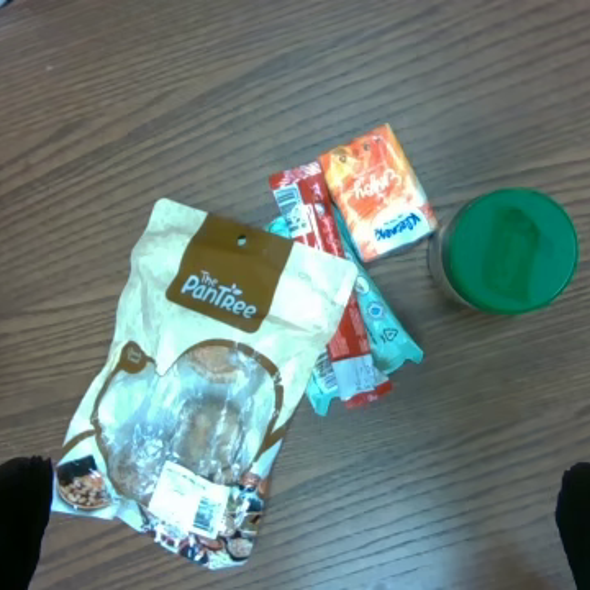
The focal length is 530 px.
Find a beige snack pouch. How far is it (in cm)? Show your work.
Location: (236, 294)
Edges: (145, 531), (257, 230)
Size in pixels = √((257 − 145)² + (531 − 230)²) = 321 px
Actual size ≈ 21.7 cm
Depth = focal length × actual size / size in pixels = 530 × 21.7 / 321 = 35.8 cm
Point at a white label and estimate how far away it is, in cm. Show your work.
Location: (189, 499)
Edges: (156, 486), (223, 517)
Size in pixels = √((223 − 156)² + (517 − 486)²) = 74 px
Actual size ≈ 4.9 cm
Depth = focal length × actual size / size in pixels = 530 × 4.9 / 74 = 35.1 cm
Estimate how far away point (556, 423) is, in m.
0.355
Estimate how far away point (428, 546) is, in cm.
36.7
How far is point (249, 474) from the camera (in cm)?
35.0
